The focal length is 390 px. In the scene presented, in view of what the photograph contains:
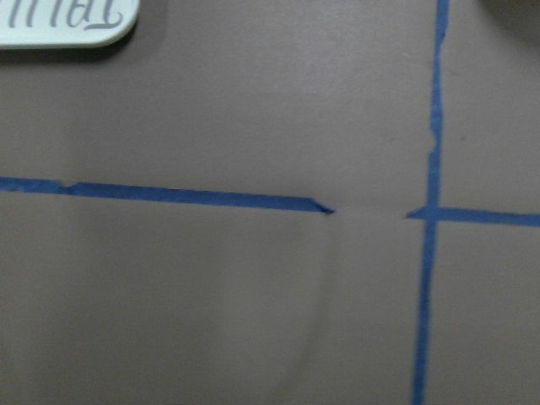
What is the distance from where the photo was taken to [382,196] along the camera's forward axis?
286 mm

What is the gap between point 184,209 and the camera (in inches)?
10.89

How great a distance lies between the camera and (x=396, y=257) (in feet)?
0.93

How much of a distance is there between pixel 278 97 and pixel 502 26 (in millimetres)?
186

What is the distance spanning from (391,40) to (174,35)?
16.1 centimetres

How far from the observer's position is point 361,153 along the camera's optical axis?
0.29 metres

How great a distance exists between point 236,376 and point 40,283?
151 millimetres

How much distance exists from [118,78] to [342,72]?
16.2cm

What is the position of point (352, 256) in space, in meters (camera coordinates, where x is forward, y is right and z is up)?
(0.282, 0.059, -0.040)

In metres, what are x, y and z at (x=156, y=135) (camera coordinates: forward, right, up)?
(0.278, -0.081, 0.047)

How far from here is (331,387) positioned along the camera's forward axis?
10.93 inches

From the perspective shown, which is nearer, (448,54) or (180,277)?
(180,277)

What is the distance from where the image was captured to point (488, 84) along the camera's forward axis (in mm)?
298

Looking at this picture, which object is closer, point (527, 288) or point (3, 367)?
point (3, 367)

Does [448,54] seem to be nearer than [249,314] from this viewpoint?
No

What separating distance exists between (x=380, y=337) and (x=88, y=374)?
0.678 ft

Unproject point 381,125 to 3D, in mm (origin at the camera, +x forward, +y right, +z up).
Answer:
(288, 82, 56)

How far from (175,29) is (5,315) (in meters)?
0.23

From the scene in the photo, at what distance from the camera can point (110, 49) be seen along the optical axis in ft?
0.92

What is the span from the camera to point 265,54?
0.28m

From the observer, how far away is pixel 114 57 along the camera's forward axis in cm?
27.9
